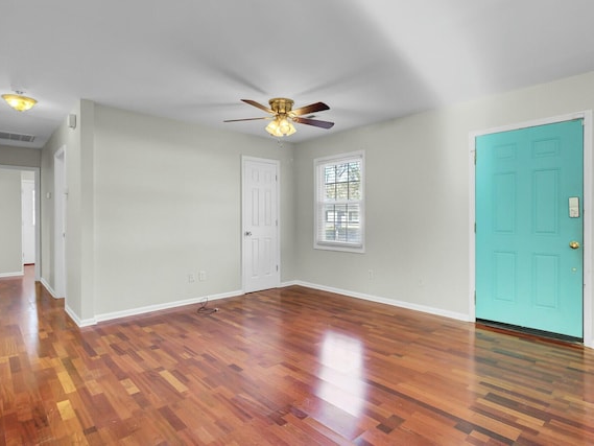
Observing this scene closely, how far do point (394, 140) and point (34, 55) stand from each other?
3871 mm

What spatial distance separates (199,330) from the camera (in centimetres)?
376

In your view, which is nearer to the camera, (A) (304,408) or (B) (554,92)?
(A) (304,408)

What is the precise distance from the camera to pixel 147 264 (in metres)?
4.48

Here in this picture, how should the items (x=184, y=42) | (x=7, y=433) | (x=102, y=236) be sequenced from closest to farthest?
1. (x=7, y=433)
2. (x=184, y=42)
3. (x=102, y=236)

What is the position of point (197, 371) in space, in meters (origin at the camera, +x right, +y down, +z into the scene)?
(-0.78, 1.16, 2.77)

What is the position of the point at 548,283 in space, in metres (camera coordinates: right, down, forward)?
(2.46, 0.59, 3.40)

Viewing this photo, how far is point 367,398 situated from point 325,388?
12.2 inches

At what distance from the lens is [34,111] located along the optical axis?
14.0 ft

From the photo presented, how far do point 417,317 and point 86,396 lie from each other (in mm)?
3354

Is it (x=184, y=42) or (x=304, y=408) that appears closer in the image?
(x=304, y=408)

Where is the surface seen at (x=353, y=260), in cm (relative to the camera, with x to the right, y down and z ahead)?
(85, 56, 526)

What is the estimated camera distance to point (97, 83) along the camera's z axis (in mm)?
3414

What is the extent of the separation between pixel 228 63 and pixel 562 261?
140 inches

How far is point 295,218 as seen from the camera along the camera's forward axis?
20.5ft

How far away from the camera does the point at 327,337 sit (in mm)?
3514

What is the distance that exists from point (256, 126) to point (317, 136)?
3.60 feet

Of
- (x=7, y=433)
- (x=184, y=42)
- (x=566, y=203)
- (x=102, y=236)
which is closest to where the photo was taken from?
(x=7, y=433)

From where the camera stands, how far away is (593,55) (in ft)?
9.26

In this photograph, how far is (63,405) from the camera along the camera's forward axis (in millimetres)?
2269

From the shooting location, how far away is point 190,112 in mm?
4362

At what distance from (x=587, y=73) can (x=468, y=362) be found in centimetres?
279

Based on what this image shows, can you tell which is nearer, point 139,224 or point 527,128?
point 527,128
